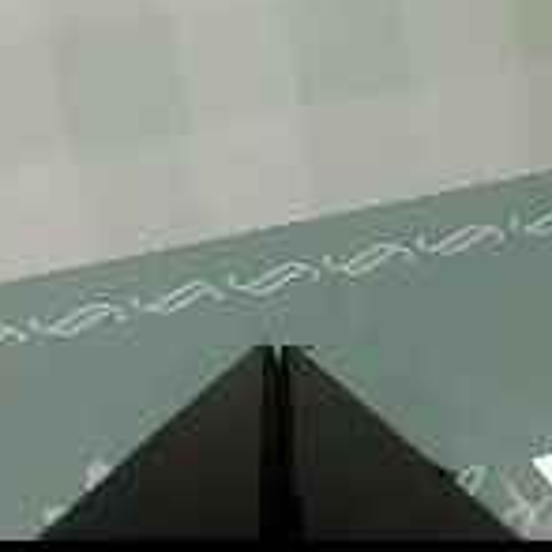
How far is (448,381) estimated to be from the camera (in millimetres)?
340

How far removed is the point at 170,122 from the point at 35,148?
0.045 m

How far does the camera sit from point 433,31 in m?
0.303

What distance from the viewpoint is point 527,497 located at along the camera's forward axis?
35.9cm

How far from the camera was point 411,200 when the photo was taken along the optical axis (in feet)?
1.047

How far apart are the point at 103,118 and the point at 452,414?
16.9cm

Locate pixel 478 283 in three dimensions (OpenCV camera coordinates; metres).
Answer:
(0.075, 0.003, 0.331)

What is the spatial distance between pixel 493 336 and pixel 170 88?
14.9cm

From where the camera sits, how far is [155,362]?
1.060 feet

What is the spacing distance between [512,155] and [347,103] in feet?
0.208

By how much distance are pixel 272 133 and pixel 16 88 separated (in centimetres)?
8.5

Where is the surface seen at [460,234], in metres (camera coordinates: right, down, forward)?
(0.066, -0.015, 0.325)

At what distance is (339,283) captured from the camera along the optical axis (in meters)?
0.324

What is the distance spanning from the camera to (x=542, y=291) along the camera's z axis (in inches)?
13.19

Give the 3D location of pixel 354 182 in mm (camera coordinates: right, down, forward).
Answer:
(28, -33, 315)

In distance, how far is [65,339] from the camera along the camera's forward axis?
31.7cm

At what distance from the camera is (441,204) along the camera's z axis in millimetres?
321

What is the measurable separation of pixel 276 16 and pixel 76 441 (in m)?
0.165
